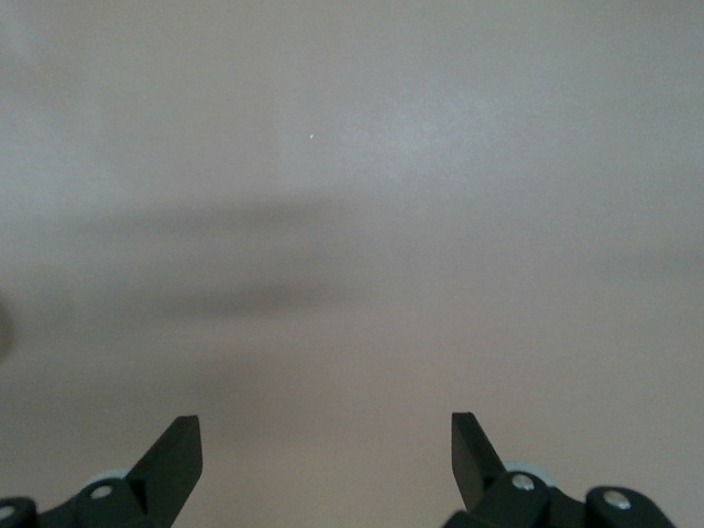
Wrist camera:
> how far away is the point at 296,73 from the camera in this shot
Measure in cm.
Around 49.1 cm.
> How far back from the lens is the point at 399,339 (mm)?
559 mm, roughly.
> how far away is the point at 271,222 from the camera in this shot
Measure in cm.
Somewhere near 52.7 cm.
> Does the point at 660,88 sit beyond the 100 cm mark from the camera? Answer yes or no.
No
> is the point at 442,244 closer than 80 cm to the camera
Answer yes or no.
Yes
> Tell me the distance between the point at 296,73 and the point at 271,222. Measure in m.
I get 0.177 m.
